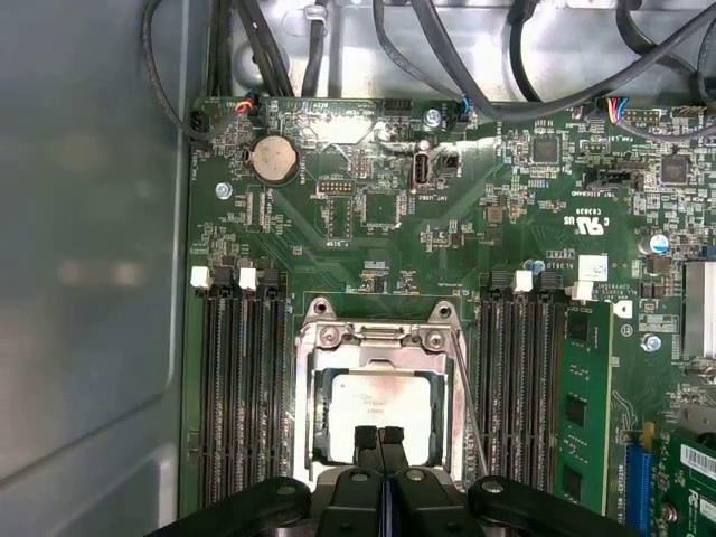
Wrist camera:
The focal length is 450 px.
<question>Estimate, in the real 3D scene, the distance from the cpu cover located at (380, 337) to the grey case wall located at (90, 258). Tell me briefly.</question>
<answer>It comes to 11.5 centimeters.</answer>
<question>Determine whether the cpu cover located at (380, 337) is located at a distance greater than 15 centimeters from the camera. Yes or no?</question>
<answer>Yes.</answer>
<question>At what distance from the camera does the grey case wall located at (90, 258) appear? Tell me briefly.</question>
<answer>The camera is 13.7 centimeters from the grey case wall located at (90, 258).</answer>
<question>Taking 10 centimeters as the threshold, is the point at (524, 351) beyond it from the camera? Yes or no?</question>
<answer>Yes.</answer>
